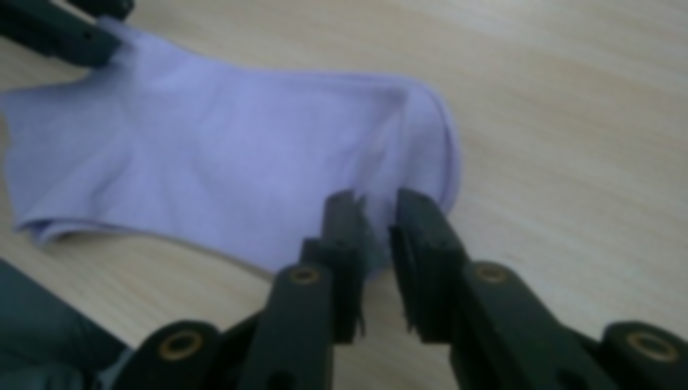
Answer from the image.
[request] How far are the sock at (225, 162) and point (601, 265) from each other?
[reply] 14.9 centimeters.
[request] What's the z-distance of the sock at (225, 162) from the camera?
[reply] 14.6 centimeters.
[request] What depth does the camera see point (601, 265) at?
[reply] 12.8 centimeters.
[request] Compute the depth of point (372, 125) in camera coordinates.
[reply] 14.2 centimeters.
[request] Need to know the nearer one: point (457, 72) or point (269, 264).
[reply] Point (269, 264).
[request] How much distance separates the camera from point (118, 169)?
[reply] 14.7 centimeters.
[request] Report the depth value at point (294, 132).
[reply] 14.7 centimeters.
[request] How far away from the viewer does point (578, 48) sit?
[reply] 15.6 centimeters.
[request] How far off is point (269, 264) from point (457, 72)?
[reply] 11.6 centimeters.
